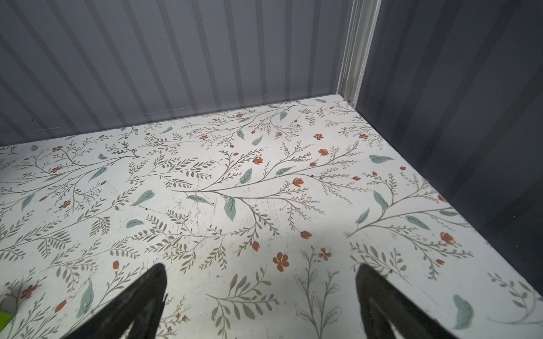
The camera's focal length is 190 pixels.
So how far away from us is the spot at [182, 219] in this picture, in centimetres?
24.4
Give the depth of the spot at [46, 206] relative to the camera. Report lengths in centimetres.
27.8
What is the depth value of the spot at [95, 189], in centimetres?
29.4
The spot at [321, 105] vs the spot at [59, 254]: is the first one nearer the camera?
no
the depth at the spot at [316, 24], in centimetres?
38.8
